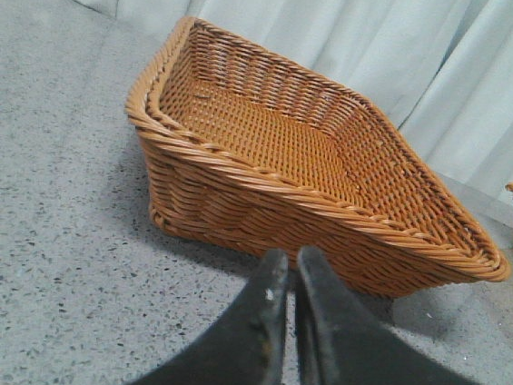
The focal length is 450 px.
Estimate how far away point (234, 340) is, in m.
0.070
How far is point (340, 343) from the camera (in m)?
0.068
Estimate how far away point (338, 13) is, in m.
0.610
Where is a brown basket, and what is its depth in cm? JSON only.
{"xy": [267, 155], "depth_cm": 38.7}
